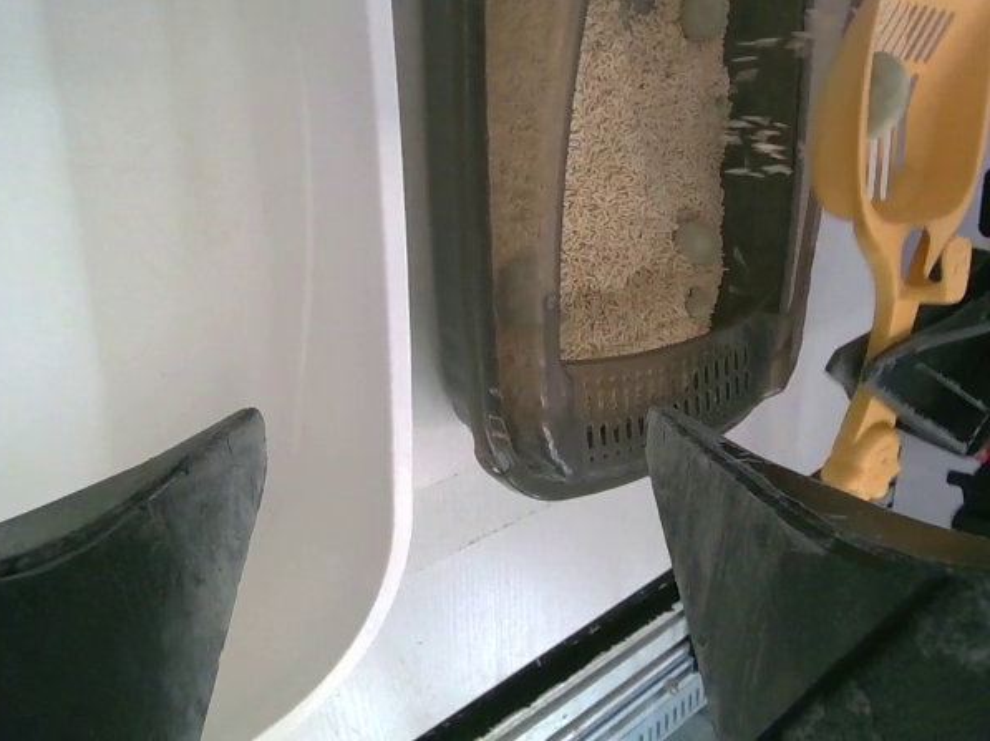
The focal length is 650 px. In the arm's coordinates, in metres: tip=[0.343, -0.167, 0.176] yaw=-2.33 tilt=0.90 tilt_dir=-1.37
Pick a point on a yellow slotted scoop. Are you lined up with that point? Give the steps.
Yellow slotted scoop: pixel (902, 181)
Going straight down, the gripper lands at: (243, 337)
Gap right in the picture ≈ 0.244 m
Gap up in the picture ≈ 0.064 m
Picture right, in the arm's axes = (cos(yaw), sin(yaw)) = (cos(-2.33), sin(-2.33)) = (-0.688, -0.725)
Picture up, in the arm's axes = (-sin(yaw), cos(yaw)) = (0.725, -0.688)
Move = gap right × picture right + gap up × picture up = 0.244 × (-0.688, -0.725) + 0.064 × (0.725, -0.688) = (-0.121, -0.221) m
Target = tip + move = (0.343, -0.167) + (-0.121, -0.221) = (0.222, -0.388) m
Length of the move = √((-0.121)² + (-0.221)²) = 0.252 m
Lined up (within 0.02 m)? 0.252 ≥ 0.02, so no
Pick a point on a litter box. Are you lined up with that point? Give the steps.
Litter box: pixel (556, 425)
Going straight down, the gripper lands at: (243, 337)
Gap right in the picture ≈ 0.114 m
Gap up in the picture ≈ -0.042 m
Picture right, in the arm's axes = (cos(yaw), sin(yaw)) = (cos(-2.33), sin(-2.33)) = (-0.688, -0.725)
Picture up, in the arm's axes = (-sin(yaw), cos(yaw)) = (0.725, -0.688)
Move = gap right × picture right + gap up × picture up = 0.114 × (-0.688, -0.725) + (-0.042) × (0.725, -0.688) = (-0.109, -0.054) m
Target = tip + move = (0.343, -0.167) + (-0.109, -0.054) = (0.234, -0.221) m
Length of the move = √((-0.109)² + (-0.054)²) = 0.122 m
Lined up (within 0.02 m)? 0.122 ≥ 0.02, so no
